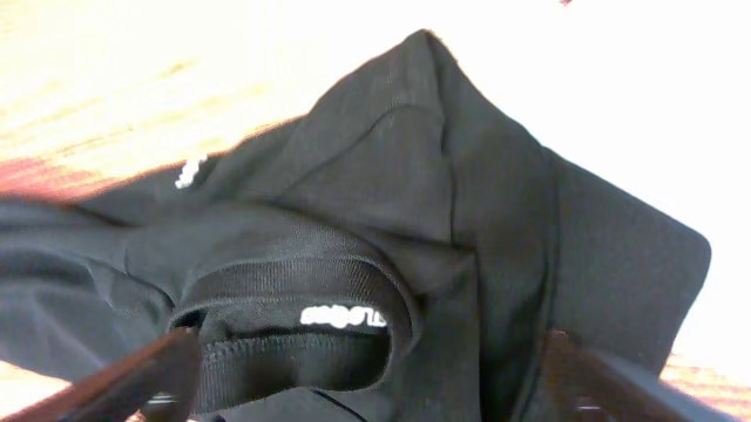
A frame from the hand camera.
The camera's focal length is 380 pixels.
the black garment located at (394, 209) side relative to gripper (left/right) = right
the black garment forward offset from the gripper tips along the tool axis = 3.5 inches
